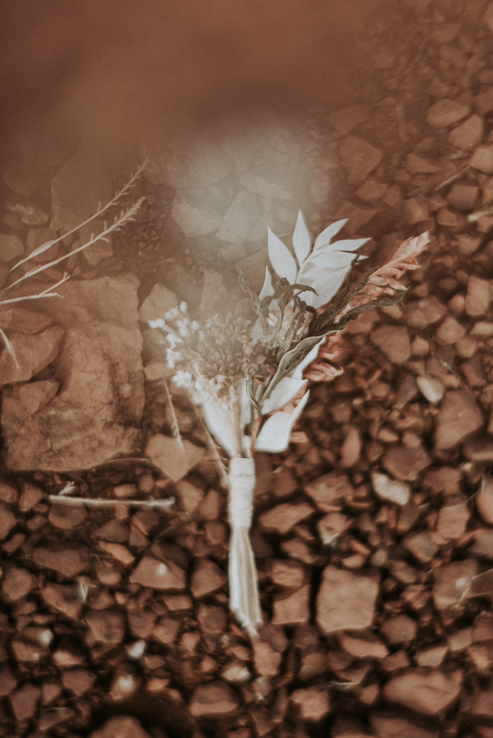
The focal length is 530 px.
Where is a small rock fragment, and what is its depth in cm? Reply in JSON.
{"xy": [424, 690], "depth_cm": 17.8}
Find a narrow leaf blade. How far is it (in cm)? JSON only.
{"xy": [281, 258], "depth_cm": 19.7}
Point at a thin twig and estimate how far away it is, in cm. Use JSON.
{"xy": [88, 220], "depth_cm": 20.9}
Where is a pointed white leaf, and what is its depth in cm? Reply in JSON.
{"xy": [278, 430], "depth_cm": 19.2}
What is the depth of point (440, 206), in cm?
21.1
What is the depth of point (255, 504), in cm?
19.7
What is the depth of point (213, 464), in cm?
20.3
